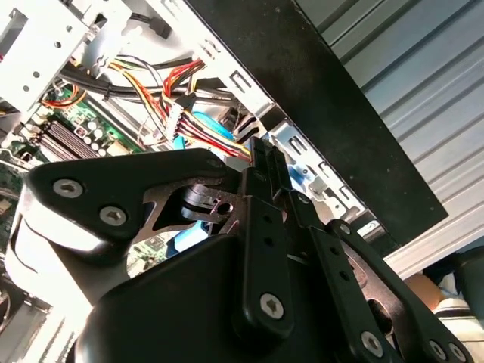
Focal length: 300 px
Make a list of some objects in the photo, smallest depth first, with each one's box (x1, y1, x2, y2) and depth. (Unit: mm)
black cable connector: [149, 17, 172, 39], 283 mm
green circuit board: [54, 89, 142, 154], 310 mm
green circuit board: [127, 233, 174, 277], 404 mm

